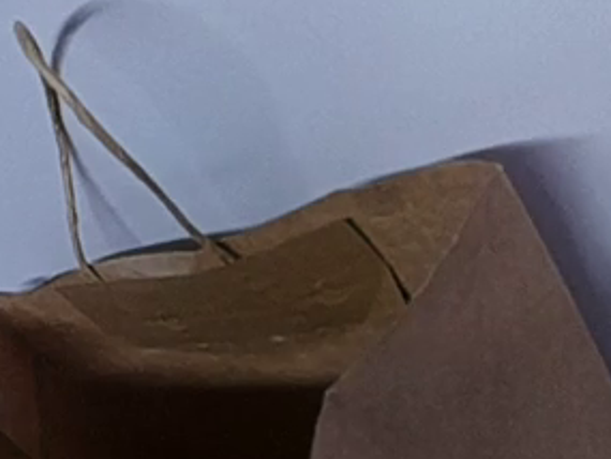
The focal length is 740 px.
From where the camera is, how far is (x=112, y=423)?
33.2 cm

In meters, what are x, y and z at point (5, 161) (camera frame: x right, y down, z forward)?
(-0.126, -0.030, 0.295)

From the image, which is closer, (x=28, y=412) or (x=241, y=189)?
(x=241, y=189)

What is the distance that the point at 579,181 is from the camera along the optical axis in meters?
0.186

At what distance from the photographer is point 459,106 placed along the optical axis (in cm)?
18.8

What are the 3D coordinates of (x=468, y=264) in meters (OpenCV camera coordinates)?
(0.032, 0.007, 0.145)

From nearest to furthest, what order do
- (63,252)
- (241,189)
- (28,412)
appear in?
(241,189), (28,412), (63,252)

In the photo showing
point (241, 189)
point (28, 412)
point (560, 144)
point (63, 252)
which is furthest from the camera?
point (63, 252)

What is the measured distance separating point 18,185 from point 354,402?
0.765 feet

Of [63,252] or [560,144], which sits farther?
[63,252]

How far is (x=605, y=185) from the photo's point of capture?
0.183 meters

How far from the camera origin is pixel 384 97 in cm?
19.7

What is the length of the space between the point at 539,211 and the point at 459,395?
0.257ft

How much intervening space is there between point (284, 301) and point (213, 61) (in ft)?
0.244

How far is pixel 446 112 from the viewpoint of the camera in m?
0.191

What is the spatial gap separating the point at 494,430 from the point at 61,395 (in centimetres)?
23.1

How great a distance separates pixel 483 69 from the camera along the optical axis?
0.585 ft

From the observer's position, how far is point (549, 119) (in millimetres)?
178

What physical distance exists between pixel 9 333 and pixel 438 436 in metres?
0.235

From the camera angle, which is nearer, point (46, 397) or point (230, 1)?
point (230, 1)

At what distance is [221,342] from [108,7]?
0.394 ft

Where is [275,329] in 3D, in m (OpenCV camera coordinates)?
(-0.010, 0.032, 0.237)

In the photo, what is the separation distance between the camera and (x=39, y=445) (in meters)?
0.299
